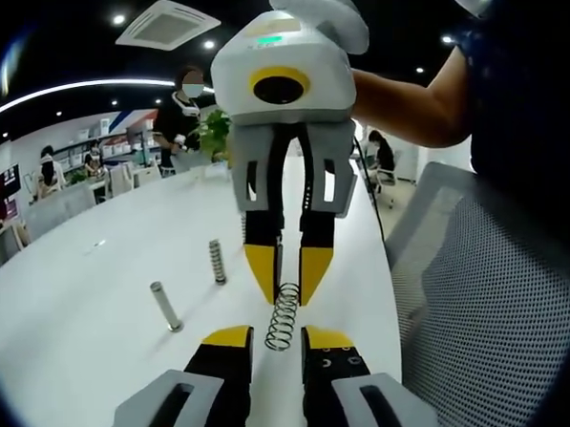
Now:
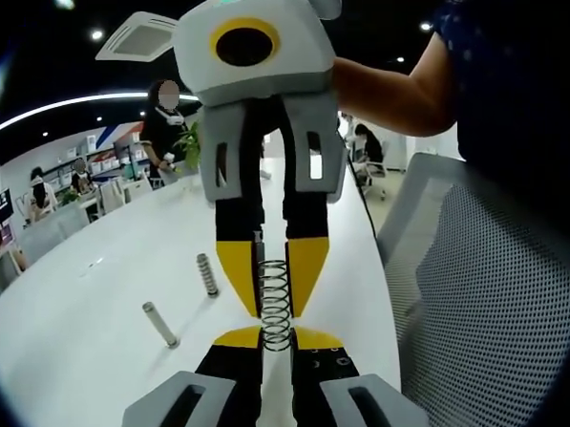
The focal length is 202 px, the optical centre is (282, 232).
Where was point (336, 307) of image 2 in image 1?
[343, 303]
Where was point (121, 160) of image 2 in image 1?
[133, 145]
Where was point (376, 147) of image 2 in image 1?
[388, 155]
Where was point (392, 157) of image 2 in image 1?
[404, 166]
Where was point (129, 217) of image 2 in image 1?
[138, 201]
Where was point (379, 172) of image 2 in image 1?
[389, 180]
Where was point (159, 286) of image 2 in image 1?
[166, 269]
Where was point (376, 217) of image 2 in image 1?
[385, 222]
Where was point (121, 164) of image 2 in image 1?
[133, 150]
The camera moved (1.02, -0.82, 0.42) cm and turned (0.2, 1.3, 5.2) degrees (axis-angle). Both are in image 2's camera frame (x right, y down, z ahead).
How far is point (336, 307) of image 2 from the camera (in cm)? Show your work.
In image 1: (343, 303)
Lens distortion: small
With the camera's turn undone = (343, 303) rotated by (-0.2, -1.3, -5.2) degrees = (344, 298)
Disparity in y = 298 − 307 = -9 px, too small to triangulate
Depth ≈ 20.3 cm
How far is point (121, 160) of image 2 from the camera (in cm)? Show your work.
In image 1: (133, 145)
Lens distortion: too large to triangulate
Depth ≈ 289.1 cm
